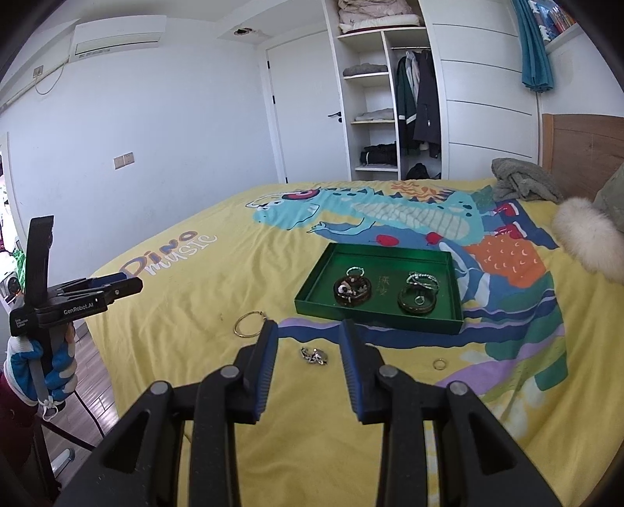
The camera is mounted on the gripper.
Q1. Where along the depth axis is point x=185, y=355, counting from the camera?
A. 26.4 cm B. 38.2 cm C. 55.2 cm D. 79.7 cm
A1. B

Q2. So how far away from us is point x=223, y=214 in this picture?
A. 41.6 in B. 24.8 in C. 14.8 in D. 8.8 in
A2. A

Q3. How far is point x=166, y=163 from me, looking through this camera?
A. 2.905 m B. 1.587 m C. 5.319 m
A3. B

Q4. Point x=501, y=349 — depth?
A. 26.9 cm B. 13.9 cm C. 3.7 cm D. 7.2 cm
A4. A

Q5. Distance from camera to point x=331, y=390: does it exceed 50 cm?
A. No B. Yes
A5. A

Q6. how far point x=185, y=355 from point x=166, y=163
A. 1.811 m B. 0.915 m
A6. A

